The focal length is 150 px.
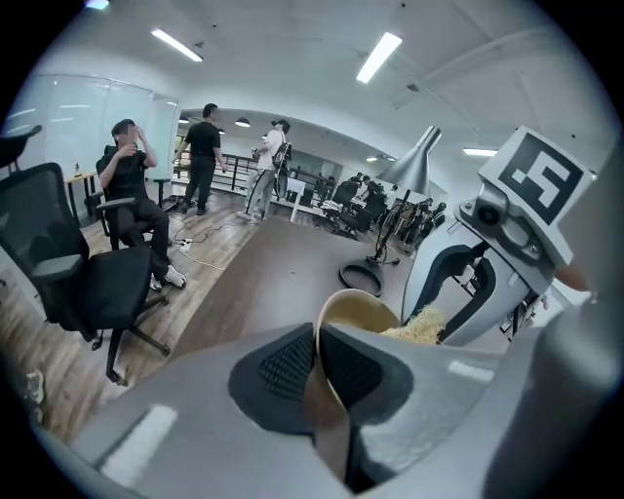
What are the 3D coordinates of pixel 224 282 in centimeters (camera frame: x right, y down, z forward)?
(-17.6, 6.3, 26.3)

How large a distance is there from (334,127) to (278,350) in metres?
3.793

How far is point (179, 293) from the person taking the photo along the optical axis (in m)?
0.856

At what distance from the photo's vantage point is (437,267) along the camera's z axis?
10.6cm

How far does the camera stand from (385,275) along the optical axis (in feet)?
1.637

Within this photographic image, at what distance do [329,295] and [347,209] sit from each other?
2851 millimetres

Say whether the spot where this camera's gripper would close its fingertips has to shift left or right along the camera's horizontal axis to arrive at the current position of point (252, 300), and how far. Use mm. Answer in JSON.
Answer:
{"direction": "left", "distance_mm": 120}

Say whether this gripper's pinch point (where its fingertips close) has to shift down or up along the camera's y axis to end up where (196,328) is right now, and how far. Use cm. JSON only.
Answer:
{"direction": "down", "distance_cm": 6.2}

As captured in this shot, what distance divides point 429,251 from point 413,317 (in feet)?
0.200

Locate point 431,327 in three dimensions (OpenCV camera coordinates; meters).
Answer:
(0.089, 0.058, 0.085)

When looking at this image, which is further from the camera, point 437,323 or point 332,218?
point 332,218

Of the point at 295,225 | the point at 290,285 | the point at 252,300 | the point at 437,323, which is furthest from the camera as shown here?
the point at 295,225

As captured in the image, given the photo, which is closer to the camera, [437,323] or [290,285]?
[437,323]

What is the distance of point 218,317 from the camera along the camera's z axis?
19.9 centimetres

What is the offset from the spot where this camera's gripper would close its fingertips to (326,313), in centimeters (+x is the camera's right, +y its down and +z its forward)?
(0.4, 0.6, 2.2)

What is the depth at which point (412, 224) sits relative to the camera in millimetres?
3810

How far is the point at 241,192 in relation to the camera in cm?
335.8

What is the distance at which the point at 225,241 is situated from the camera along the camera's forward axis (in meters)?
1.615

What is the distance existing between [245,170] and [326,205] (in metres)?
2.327

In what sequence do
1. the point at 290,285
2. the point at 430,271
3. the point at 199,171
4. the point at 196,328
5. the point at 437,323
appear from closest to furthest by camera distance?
the point at 437,323 → the point at 430,271 → the point at 196,328 → the point at 290,285 → the point at 199,171

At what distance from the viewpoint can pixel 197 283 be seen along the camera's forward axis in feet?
3.299

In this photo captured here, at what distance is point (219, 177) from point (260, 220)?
2.307 m

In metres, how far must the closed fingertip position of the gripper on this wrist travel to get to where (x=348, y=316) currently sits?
0.054

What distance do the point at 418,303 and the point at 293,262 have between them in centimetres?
32.6

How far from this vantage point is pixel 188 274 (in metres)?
1.035

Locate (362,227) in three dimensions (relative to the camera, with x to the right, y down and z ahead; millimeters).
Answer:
(925, -438, 2687)
